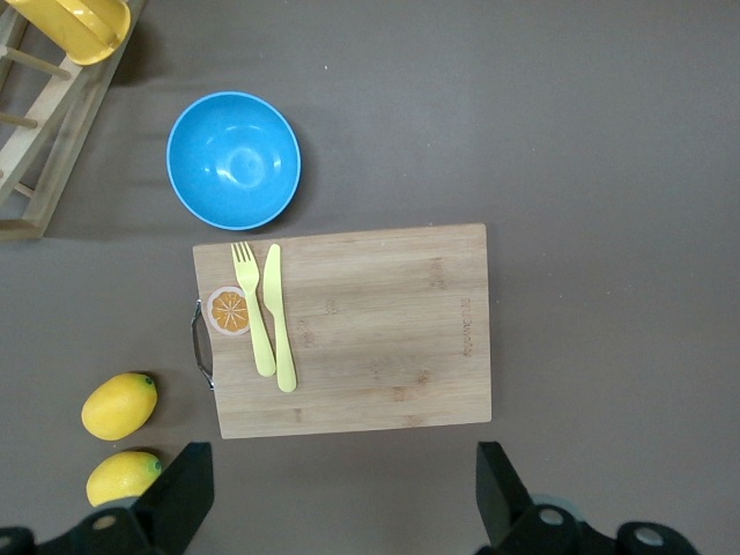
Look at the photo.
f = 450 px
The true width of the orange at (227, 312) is 5cm.
